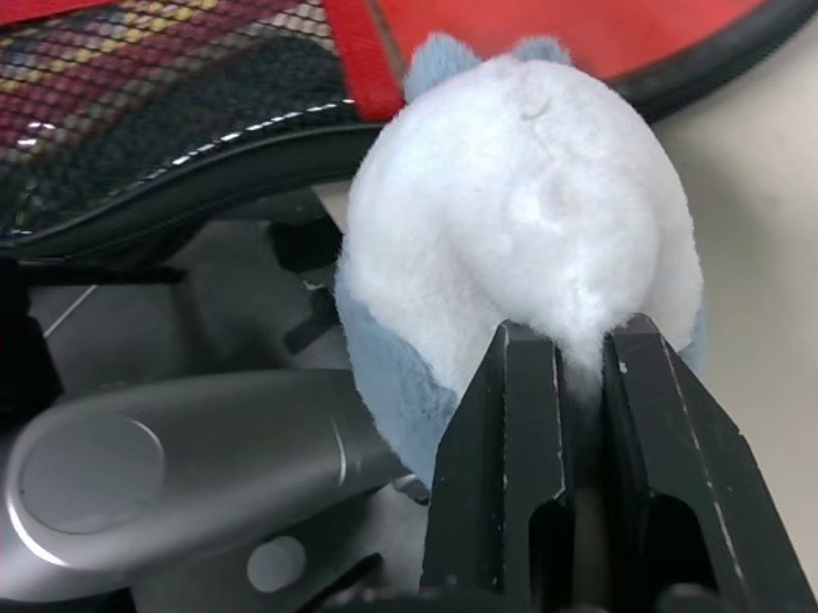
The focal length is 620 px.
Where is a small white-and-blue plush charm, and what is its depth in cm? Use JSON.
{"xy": [520, 197], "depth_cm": 8.9}
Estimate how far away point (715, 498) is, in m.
0.061
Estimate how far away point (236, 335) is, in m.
0.898
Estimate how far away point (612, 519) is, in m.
0.072
